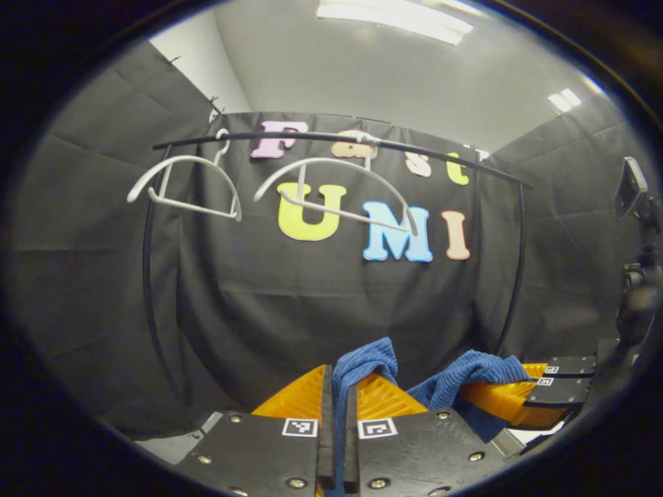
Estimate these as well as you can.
What is the distance between the camera and the spot at (274, 293)?
Options: 88.3 cm | 146.7 cm
Answer:
88.3 cm
Which one is more in the foreground, the spot at (418, 310) or the spot at (376, 361)?
Options: the spot at (418, 310) | the spot at (376, 361)
Answer:
the spot at (376, 361)
From this vantage point, how far off is the spot at (209, 383)?
Options: 111.2 cm | 74.9 cm | 165.1 cm
Answer:
74.9 cm
Tell me the distance from the camera to the spot at (233, 370).
Options: 571.9 cm | 294.0 cm | 151.1 cm | 77.7 cm
Answer:
77.7 cm
Say whether the spot at (271, 352) is located less than 40 cm from the camera that shot this.
Options: No | Yes
Answer:
No
